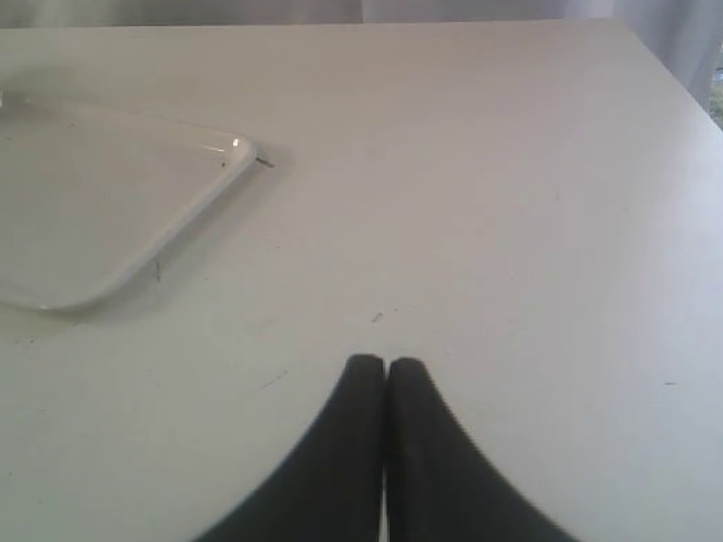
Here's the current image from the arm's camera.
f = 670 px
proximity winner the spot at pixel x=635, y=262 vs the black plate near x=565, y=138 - not in this picture
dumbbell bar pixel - not in the image
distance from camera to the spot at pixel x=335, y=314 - 347 millimeters
